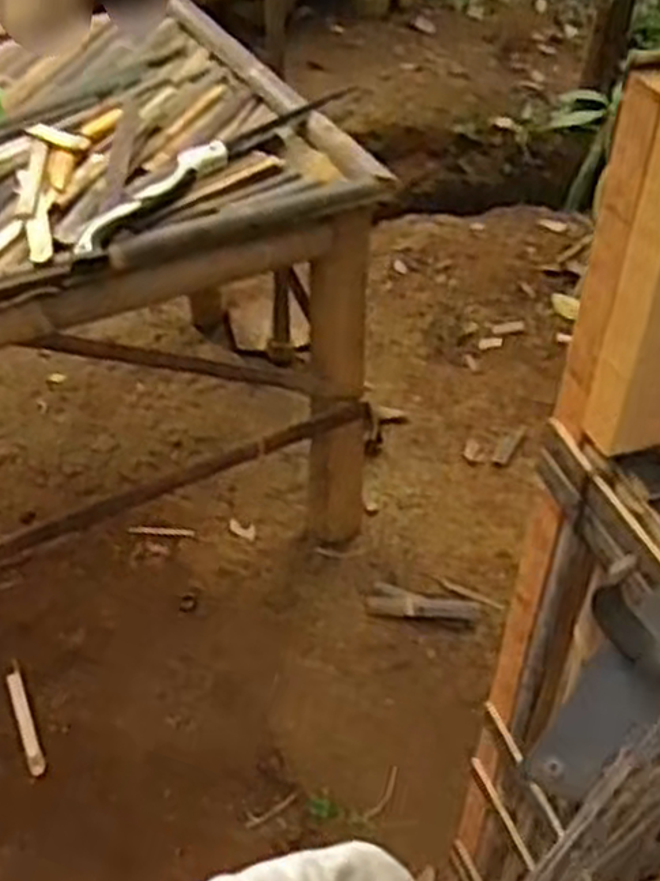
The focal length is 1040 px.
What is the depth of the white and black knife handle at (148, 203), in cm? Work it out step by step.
Edges: (72, 252), (225, 144)
Actual size: about 23.7 cm
Apparent size = sqrt((225 - 72)^2 + (252 - 144)^2) = 187 px
Distance from the camera = focal length * actual size / apparent size = 1040 * 23.7 / 187 = 131.8 cm
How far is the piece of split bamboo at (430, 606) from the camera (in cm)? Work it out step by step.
Edges: (367, 597), (478, 619)
Actual size: about 18.1 cm
Apparent size = sqrt((478 - 367)^2 + (619 - 597)^2) = 113 px
Distance from the camera = focal length * actual size / apparent size = 1040 * 18.1 / 113 = 166.6 cm
